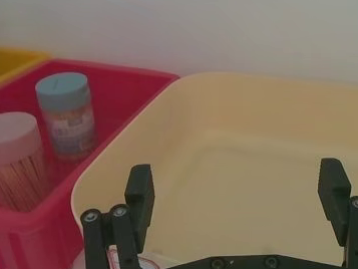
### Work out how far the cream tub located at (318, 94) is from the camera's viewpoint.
0.383 meters.

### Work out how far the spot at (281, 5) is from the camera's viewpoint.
0.395 meters.

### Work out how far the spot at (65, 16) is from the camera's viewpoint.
0.506 meters.

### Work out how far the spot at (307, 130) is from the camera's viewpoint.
0.404 meters.

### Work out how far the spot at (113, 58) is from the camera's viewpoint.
0.510 meters.

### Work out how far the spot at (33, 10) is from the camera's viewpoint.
0.521 meters.

